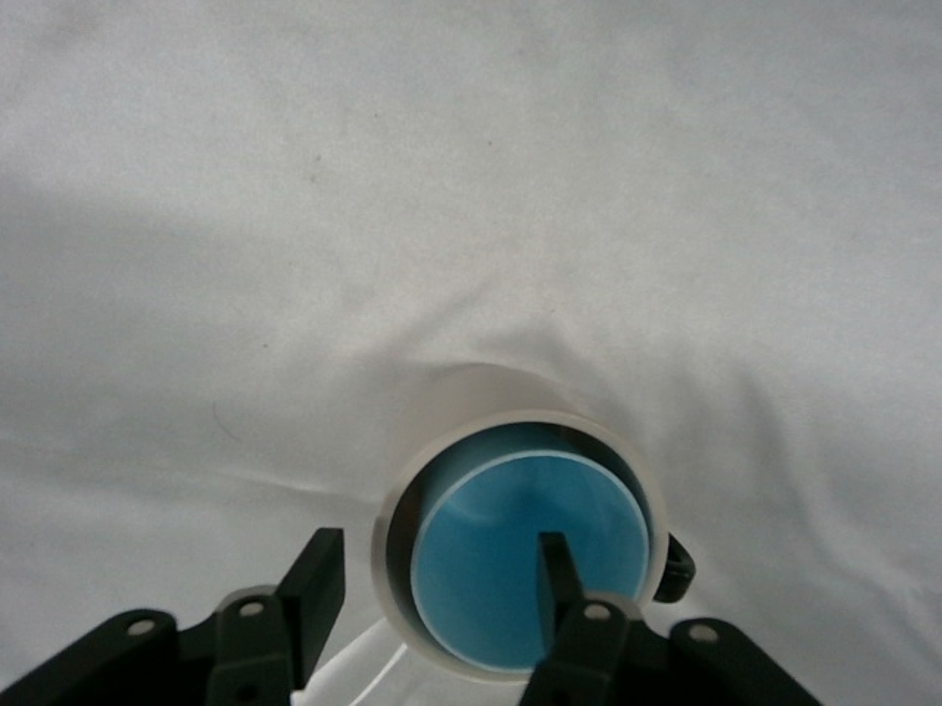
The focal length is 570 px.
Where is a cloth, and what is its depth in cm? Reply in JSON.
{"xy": [280, 209], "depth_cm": 22.6}
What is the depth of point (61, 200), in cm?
21.6
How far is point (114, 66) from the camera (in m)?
0.209
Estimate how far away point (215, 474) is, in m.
0.243
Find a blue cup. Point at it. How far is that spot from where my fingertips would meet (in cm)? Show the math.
Where the fingertips would meet: pixel (439, 574), depth ≈ 16.4 cm
Blue cup: pixel (508, 484), depth ≈ 22.7 cm
Forward = object depth - fingertip depth = 22.7 - 16.4 = 6.3 cm
Right of the fingertips ≈ 2.3 cm
Down from the fingertips ≈ -1.2 cm
Total distance = √(forward² + right² + down²) = √(6.3² + 2.3² + (-1.2)²) = 6.8 cm
